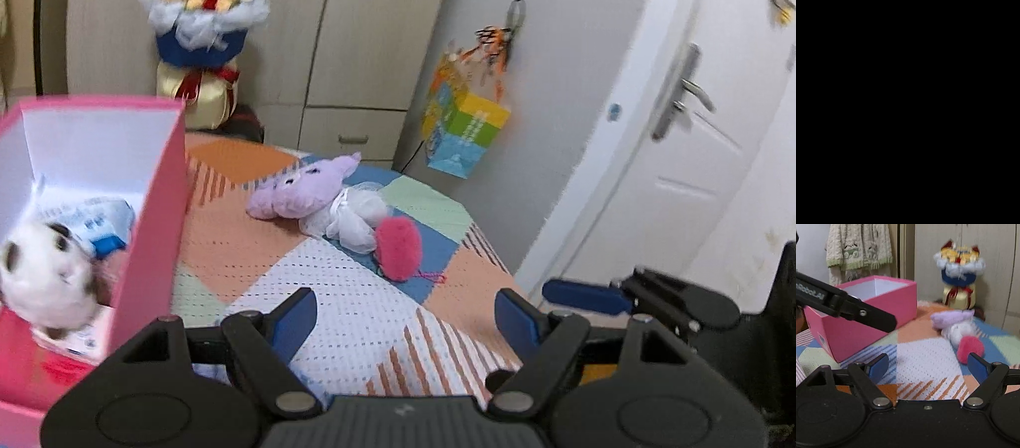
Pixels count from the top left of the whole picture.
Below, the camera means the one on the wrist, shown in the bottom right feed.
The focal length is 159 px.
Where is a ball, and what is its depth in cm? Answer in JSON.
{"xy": [969, 347], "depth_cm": 30.7}
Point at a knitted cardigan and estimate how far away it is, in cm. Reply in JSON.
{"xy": [859, 240], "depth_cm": 101.3}
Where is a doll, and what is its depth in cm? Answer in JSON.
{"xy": [954, 323], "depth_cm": 37.2}
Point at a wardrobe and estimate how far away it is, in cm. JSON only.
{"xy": [988, 235], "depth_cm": 84.4}
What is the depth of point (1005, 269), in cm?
88.3
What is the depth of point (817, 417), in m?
0.04
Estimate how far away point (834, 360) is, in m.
0.30
